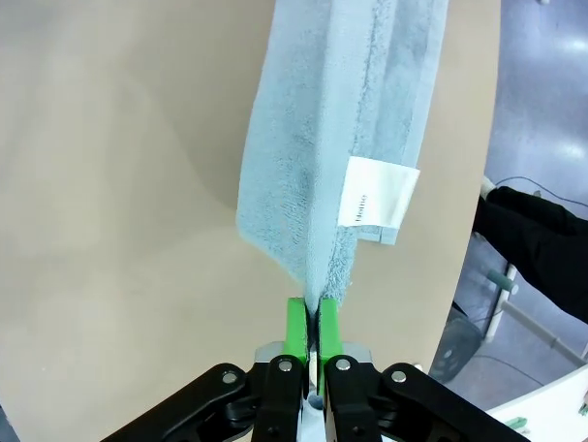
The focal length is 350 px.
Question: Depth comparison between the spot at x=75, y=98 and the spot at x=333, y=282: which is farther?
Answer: the spot at x=75, y=98

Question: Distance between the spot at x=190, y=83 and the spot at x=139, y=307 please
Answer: 210 mm

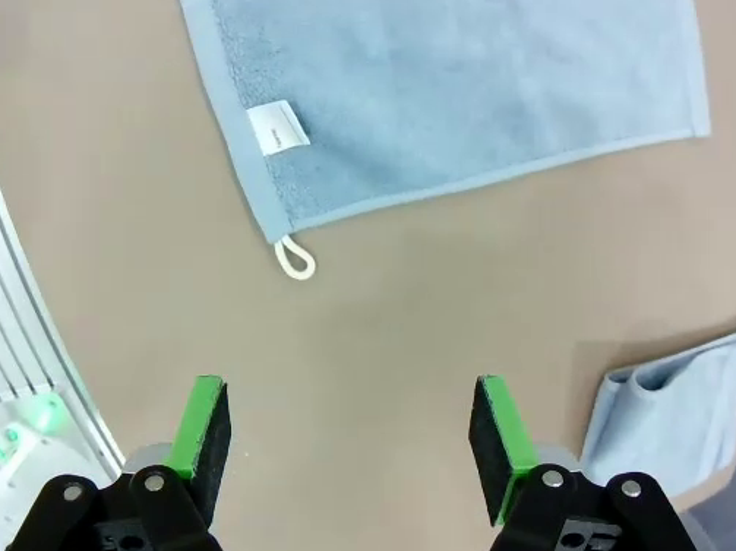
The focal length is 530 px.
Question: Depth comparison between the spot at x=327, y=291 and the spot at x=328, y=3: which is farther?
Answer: the spot at x=327, y=291

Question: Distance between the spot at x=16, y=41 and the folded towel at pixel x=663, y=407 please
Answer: 549 mm

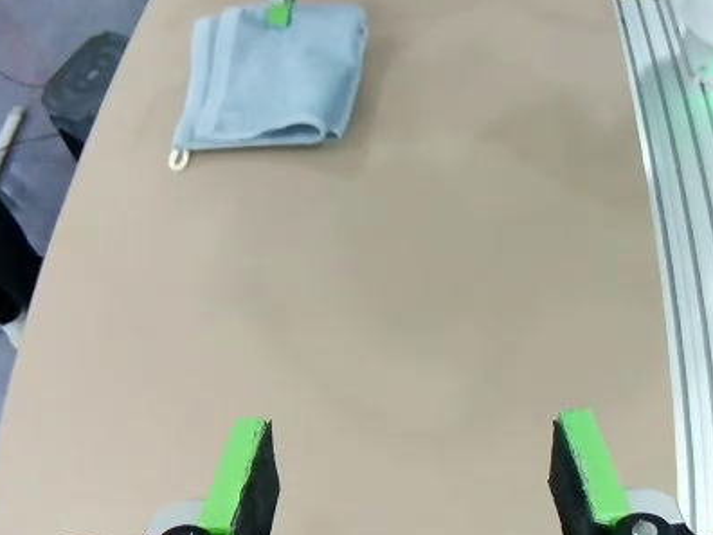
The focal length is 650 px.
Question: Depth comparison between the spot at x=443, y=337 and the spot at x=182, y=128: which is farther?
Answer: the spot at x=182, y=128

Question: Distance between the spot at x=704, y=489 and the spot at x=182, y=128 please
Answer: 637 mm

